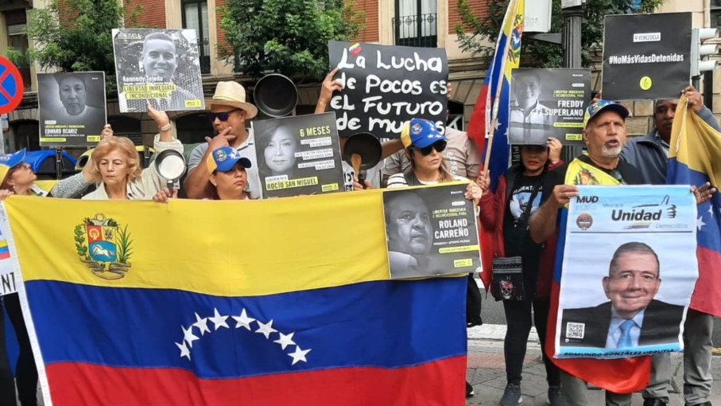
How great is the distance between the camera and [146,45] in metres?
5.84

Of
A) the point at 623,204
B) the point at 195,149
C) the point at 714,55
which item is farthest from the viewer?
the point at 714,55

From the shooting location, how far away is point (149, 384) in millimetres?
4121

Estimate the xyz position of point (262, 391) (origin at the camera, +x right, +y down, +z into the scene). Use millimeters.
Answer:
(-552, 1060, 4040)

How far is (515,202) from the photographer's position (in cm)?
454

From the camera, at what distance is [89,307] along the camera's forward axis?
13.8ft

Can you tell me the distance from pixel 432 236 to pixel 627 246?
40.7 inches

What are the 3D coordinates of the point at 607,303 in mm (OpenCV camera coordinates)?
(1340, 546, 4004)

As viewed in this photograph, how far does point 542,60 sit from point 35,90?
18389mm

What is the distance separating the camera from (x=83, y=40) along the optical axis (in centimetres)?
2075

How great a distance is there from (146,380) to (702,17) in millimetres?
15600

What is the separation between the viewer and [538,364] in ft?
19.0

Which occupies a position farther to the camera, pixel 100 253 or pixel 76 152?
pixel 76 152

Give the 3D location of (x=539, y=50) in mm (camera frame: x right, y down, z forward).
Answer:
(3785, -3233, 15516)

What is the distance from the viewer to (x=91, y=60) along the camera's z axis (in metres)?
21.0

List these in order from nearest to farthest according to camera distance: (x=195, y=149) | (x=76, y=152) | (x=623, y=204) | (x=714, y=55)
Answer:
(x=623, y=204), (x=195, y=149), (x=714, y=55), (x=76, y=152)

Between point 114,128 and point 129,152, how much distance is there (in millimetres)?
20308

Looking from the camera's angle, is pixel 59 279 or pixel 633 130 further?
pixel 633 130

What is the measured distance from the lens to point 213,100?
5.01 m

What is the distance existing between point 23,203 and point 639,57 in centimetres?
401

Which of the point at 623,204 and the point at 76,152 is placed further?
the point at 76,152

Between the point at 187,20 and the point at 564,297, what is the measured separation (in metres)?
21.3

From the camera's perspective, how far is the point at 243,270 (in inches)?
156
